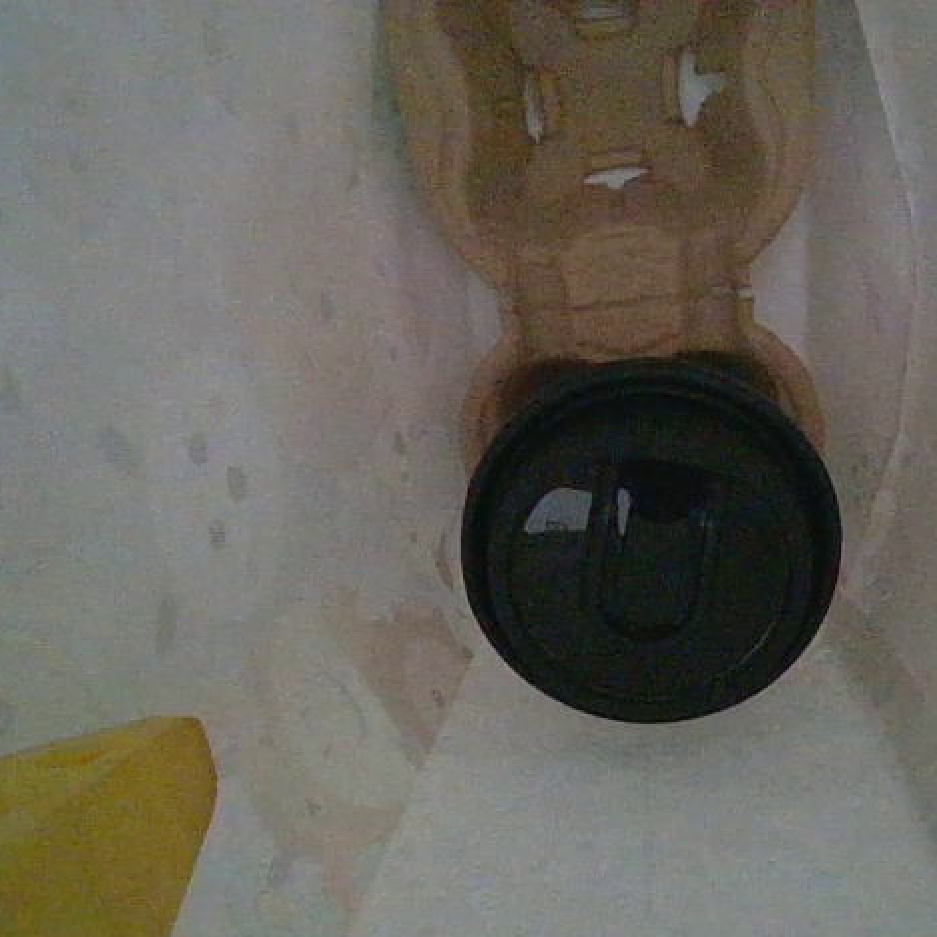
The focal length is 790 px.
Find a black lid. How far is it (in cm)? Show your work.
Position in the image: (652, 513)
Endpoints: (651, 361), (651, 720)
Span in pixels = 720 - 361 = 359 px
Real span ~ 8.0 cm
Distance from the camera = focal length * real span / span in pixels = 790 * 8.0 / 359 = 17.6 cm
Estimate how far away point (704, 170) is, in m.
0.223
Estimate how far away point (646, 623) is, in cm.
17.1
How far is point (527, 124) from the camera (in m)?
0.230
